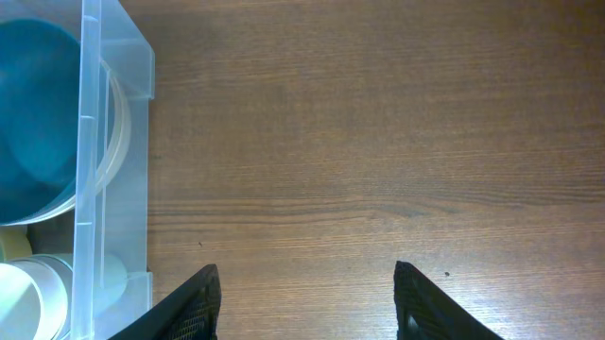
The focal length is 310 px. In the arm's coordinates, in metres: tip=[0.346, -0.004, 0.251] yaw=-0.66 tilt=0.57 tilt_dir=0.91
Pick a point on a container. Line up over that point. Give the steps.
Container: at (116, 52)
Spot straight below the gripper: (300, 231)
Gap right in the image ≈ -0.175 m
Gap up in the image ≈ 0.170 m
Image right, in the arm's axes = (cos(yaw), sin(yaw)) = (cos(-0.66), sin(-0.66)) = (0.790, -0.613)
Image up, in the arm's axes = (-sin(yaw), cos(yaw)) = (0.613, 0.790)
Move = gap right * image right + gap up * image up = -0.175 * (0.790, -0.613) + 0.170 * (0.613, 0.790) = (-0.034, 0.242) m
Goal = tip + move = (0.346, -0.004) + (-0.034, 0.242) = (0.312, 0.238) m
Distance to move = sqrt((-0.034)^2 + 0.242^2) = 0.244 m
Already lined up (within 0.02 m)? 0.244 >= 0.02, so no
